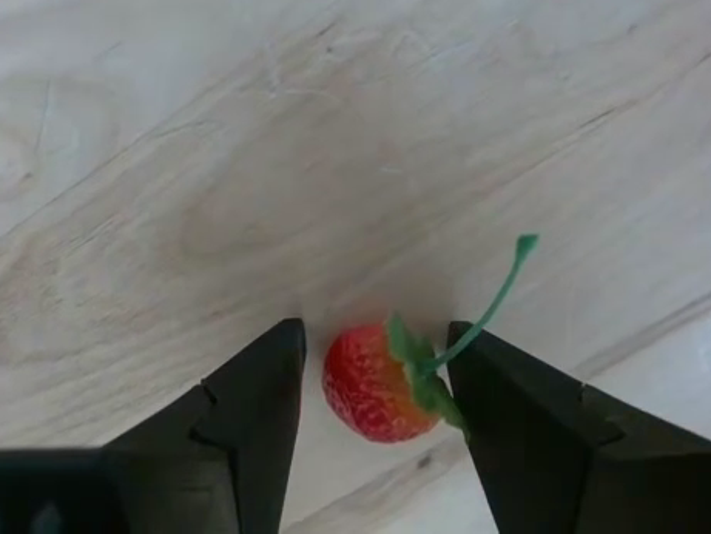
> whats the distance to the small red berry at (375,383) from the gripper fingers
roughly 1.1 cm
